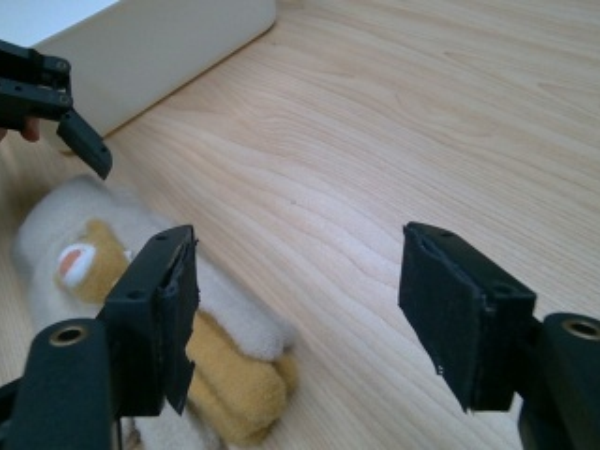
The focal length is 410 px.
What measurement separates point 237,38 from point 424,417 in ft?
1.159

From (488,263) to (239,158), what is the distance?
238mm

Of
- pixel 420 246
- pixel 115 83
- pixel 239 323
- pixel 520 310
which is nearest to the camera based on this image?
pixel 520 310

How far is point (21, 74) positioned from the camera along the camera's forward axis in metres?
0.222

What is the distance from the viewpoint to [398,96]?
309mm

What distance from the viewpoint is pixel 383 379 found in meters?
0.187

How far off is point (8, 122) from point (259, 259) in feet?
0.548

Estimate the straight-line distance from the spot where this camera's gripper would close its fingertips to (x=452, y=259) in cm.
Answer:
4.3

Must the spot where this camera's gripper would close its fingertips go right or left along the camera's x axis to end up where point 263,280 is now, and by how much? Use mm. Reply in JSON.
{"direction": "left", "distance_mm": 20}

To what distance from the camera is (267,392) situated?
0.174 meters

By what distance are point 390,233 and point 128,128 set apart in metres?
0.250

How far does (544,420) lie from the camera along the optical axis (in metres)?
0.066

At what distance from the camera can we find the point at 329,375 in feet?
0.627

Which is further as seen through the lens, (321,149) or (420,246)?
(321,149)

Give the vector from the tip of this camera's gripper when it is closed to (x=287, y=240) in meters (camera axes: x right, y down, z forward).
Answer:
(-0.007, 0.003, 0.131)

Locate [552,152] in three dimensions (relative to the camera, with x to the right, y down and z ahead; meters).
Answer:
(0.147, -0.042, 0.251)

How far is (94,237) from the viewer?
0.200m

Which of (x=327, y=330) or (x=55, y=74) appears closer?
(x=327, y=330)

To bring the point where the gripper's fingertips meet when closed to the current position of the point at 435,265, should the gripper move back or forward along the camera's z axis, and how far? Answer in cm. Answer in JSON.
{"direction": "back", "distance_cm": 2.6}

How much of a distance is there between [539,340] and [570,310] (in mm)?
152

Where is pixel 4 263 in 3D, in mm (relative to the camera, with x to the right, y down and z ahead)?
(-212, 28, 274)

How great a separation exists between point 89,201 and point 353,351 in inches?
6.79

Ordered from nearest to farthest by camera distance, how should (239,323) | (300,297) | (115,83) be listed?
(239,323) < (300,297) < (115,83)

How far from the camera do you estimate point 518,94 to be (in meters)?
0.287

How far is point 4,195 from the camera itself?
1.056 ft

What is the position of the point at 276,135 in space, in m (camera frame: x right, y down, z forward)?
(-0.018, -0.067, 0.307)

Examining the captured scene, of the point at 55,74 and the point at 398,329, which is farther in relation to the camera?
the point at 55,74
